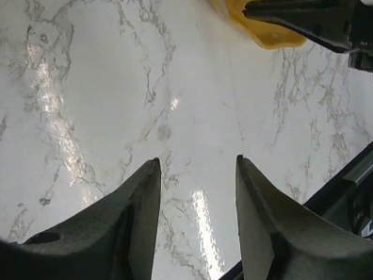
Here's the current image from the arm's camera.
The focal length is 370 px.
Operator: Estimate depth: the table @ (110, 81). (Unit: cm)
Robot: About 24.2 centimetres from the camera.
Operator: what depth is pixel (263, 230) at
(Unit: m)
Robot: It's about 0.080 metres away.
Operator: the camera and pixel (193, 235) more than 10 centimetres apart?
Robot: yes
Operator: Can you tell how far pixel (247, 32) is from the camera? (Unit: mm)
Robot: Depth: 280 millimetres.
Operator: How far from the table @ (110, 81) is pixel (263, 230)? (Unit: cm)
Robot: Just about 18.4 centimetres.
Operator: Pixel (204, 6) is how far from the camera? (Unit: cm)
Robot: Its depth is about 27.7 centimetres.
